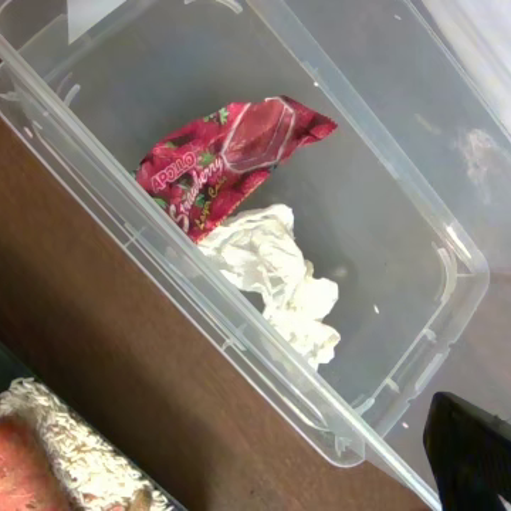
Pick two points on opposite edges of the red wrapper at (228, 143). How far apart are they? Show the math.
Real span ~ 5.2 cm
Edges: (206, 116), (261, 183)
Apparent span = sqrt((261 - 206)**2 + (183 - 116)**2) = 87 px
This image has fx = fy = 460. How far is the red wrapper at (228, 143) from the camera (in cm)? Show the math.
Distance from the camera = focal length * real span / apparent span = 460 * 5.2 / 87 = 27.5 cm
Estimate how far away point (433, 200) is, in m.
0.343
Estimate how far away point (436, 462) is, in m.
0.092
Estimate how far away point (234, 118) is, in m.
0.282
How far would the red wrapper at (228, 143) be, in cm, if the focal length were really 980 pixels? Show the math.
Distance from the camera = focal length * real span / apparent span = 980 * 5.2 / 87 = 58.6 cm
